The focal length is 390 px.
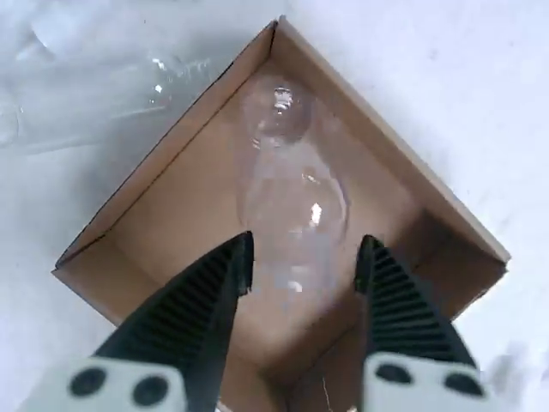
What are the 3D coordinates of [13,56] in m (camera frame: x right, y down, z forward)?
(-0.146, -0.082, 0.209)

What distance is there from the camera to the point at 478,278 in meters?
0.20

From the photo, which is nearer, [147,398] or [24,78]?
[147,398]

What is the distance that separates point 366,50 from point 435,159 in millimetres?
75

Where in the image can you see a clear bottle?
(292,197)

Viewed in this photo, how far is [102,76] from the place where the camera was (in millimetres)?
214

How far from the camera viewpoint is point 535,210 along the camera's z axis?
0.785ft

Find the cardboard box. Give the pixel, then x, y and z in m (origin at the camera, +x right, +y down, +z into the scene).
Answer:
[155, 223], at (-0.074, 0.010, 0.227)

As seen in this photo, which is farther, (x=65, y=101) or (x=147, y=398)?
(x=65, y=101)

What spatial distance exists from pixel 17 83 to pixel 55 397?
205 millimetres

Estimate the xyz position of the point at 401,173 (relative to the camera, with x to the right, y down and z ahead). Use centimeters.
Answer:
(6.6, -1.8, 21.6)

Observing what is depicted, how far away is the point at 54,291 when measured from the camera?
231 millimetres

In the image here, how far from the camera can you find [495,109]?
0.751 feet

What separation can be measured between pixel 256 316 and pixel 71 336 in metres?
0.11

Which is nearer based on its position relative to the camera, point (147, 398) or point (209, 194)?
point (147, 398)

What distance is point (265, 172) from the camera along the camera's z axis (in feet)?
0.74

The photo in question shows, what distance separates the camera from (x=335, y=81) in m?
0.18

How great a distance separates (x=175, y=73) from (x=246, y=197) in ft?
0.26

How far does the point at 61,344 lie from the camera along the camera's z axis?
9.28 inches
